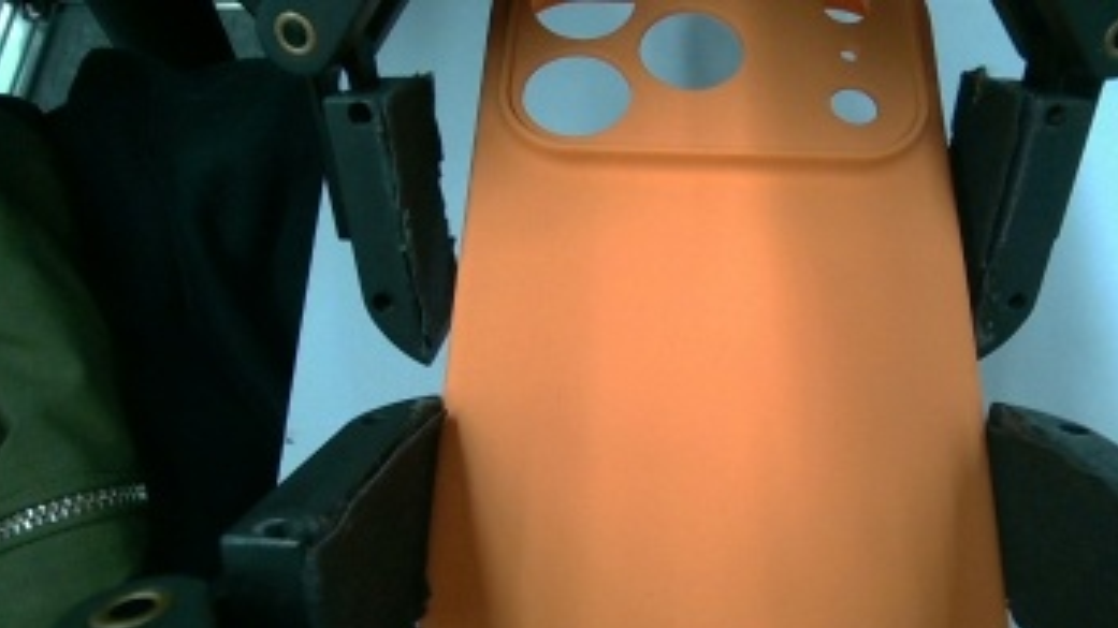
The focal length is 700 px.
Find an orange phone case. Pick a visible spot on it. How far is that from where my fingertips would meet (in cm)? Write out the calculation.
Where the fingertips would meet: at (696, 440), depth ≈ 11.2 cm
Orange phone case: at (713, 571), depth ≈ 7.9 cm
Forward = object depth − fingertip depth = 7.9 − 11.2 = -3.3 cm
Right of the fingertips ≈ -0.1 cm
Down from the fingertips ≈ 1.2 cm
Distance = √(forward² + right² + down²) = √((-3.3)² + (-0.1)² + 1.2²) = 3.5 cm
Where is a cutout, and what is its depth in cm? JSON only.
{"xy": [691, 43], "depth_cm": 22.8}
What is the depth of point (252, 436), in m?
0.221
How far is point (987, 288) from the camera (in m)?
0.098
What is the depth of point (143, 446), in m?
0.211
